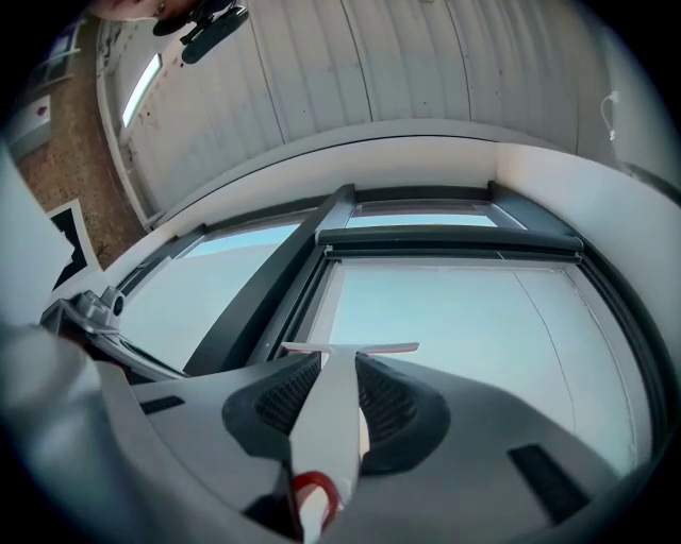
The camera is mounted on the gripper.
Depth to pixel [283, 208], please.
(a) 116.0 cm
(b) 168.7 cm
(c) 79.7 cm
(d) 54.8 cm
a
How far back from the lens is pixel [426, 309]?
(a) 31.3 cm
(b) 100.4 cm
(c) 17.5 cm
(d) 56.0 cm
a
Is the separation between pixel [258, 163] and the camera under 220 cm?
(a) Yes
(b) No
a
In terms of distance from the camera, by what margin does pixel [289, 154] exceed pixel [447, 236]?
(a) 91.0 cm
(b) 127.5 cm
(c) 65.0 cm
c
What's the camera depth reading for pixel [270, 264]?
(a) 34.3 cm
(b) 17.2 cm
a
